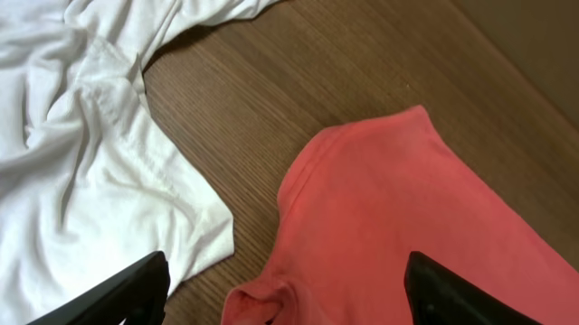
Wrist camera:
1. With pixel columns counted from the left edge, is the centre column minus the large white shirt located at <107, 199>'s column positive or negative?
Positive
2. Of right or left, which half of the picture contains the part of the large white shirt located at <107, 199>?
Left
